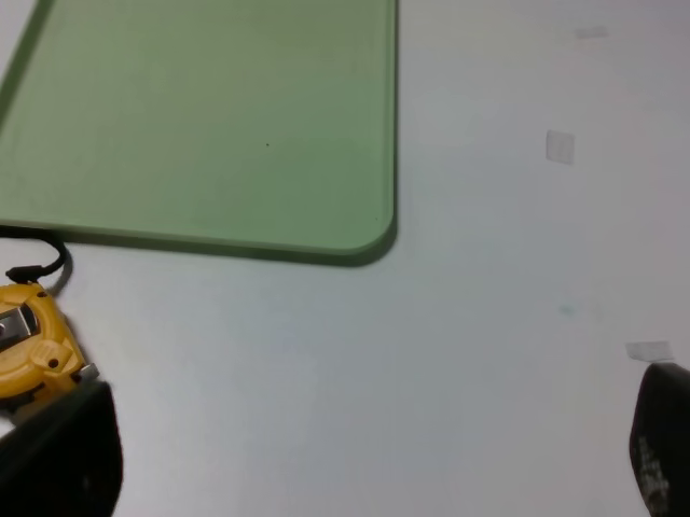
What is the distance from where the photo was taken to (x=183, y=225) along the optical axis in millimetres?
412

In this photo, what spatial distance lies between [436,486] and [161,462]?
0.140 meters

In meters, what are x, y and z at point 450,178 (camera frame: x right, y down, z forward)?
(0.070, -0.059, 0.460)

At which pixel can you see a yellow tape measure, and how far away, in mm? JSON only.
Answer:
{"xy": [33, 345], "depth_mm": 339}

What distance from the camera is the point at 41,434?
9.9 cm

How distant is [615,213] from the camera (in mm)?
454

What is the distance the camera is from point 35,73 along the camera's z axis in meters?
0.468

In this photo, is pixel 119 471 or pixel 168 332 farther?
pixel 168 332

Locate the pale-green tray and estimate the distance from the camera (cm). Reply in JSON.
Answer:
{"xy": [216, 120], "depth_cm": 46.3}

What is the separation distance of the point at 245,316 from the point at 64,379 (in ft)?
0.330

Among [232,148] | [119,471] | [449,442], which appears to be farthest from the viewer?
[232,148]

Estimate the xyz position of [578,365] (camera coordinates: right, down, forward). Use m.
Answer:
(0.135, 0.061, 0.389)

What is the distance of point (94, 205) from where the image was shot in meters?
0.413

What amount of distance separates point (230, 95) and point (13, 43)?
0.527ft

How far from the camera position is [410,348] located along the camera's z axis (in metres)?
0.384

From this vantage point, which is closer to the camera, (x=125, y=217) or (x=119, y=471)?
(x=119, y=471)

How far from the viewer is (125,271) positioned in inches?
15.44

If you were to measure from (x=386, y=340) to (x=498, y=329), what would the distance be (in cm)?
7.0

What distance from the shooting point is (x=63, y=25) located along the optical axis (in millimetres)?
498
